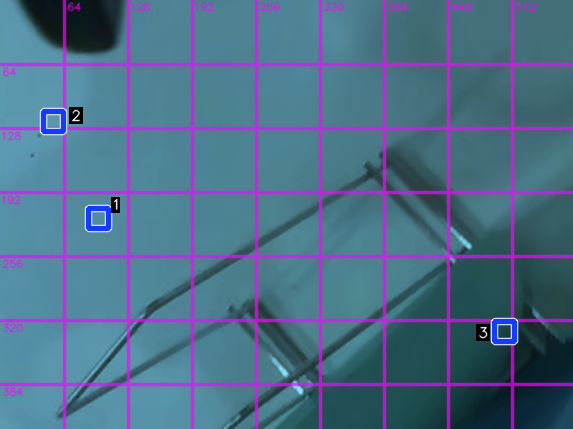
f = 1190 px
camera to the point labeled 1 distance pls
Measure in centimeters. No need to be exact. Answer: 45cm
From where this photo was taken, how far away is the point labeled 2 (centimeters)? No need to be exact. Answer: 45cm
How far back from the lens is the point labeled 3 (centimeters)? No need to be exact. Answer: 27cm
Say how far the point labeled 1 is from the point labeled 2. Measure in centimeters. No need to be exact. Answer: 4cm
